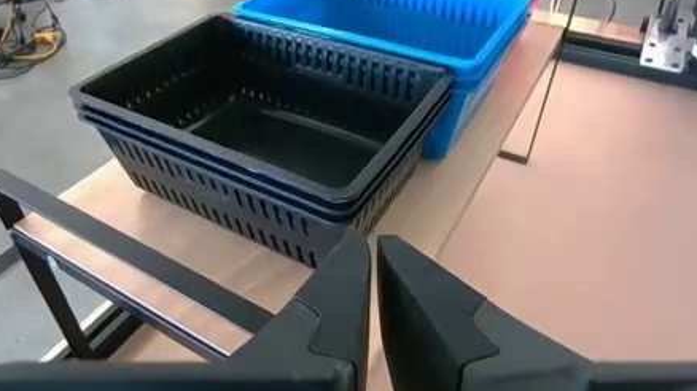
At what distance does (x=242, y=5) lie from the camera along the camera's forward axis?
31.0 centimetres

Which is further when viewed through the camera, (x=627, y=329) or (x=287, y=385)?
(x=627, y=329)

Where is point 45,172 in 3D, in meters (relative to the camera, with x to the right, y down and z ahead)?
(-1.171, -0.088, 1.925)

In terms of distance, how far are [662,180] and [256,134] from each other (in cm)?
42.6

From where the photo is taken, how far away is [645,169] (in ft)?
1.768

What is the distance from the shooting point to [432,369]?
70mm

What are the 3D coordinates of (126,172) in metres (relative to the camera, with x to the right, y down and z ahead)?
(-0.123, -0.013, 0.280)

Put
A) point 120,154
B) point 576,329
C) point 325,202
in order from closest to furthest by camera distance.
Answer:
point 325,202
point 120,154
point 576,329

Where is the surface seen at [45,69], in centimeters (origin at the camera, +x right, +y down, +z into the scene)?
(-156.8, -65.2, 254.7)

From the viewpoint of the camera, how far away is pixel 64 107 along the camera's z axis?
2287mm

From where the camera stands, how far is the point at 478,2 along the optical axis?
0.340 m

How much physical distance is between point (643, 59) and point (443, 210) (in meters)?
0.547

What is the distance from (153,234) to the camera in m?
0.259

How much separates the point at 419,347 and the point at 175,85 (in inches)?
10.16

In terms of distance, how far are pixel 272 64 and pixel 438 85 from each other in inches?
4.33

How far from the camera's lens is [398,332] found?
0.280 ft

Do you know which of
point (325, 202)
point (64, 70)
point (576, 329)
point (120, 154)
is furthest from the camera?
point (64, 70)

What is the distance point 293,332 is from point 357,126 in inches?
9.82

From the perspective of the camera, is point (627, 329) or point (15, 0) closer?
point (627, 329)

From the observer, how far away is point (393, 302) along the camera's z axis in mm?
88

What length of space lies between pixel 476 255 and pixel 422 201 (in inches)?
7.06

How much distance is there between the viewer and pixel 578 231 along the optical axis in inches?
18.65

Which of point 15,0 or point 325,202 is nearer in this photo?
point 325,202
